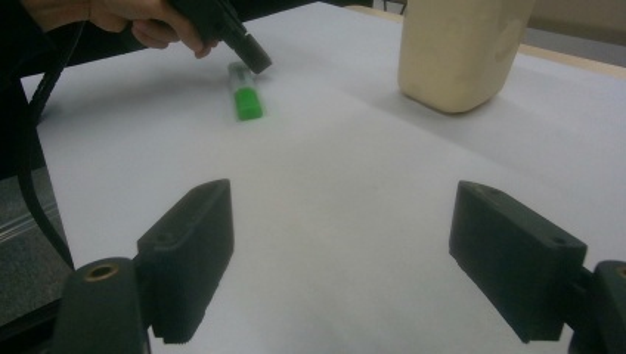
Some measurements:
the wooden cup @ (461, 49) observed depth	25.5 cm
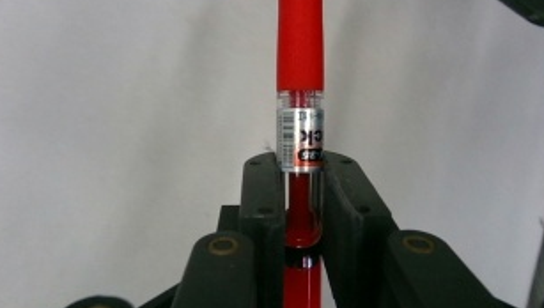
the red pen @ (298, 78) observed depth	8.4 cm
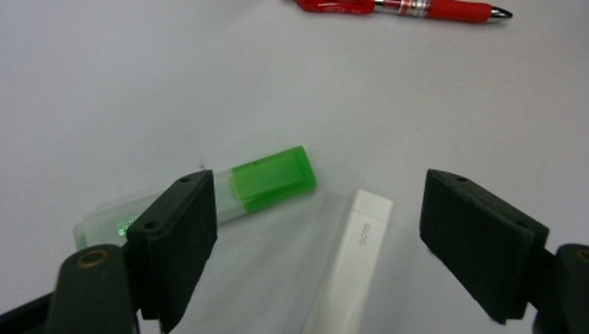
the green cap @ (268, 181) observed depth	15.3 cm
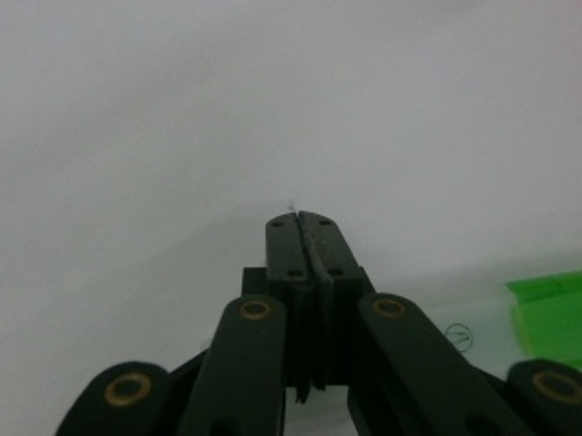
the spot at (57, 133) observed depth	12.6 cm
